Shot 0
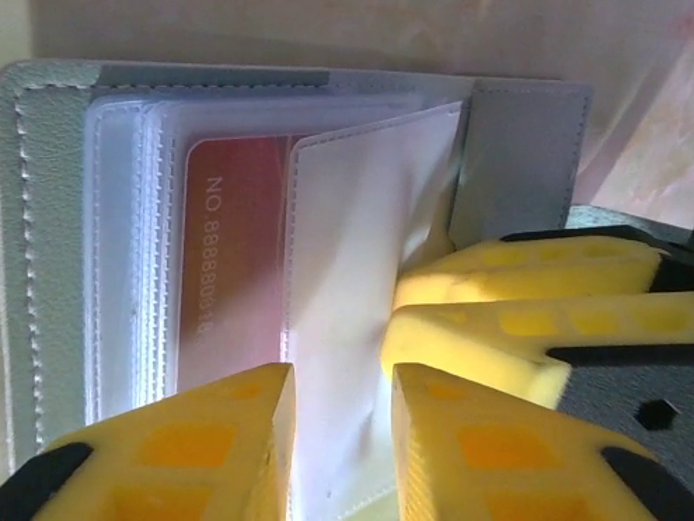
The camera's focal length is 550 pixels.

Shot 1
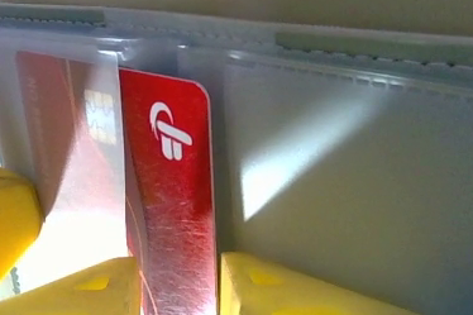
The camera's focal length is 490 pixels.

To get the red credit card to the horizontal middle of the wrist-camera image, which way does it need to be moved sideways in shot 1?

Right

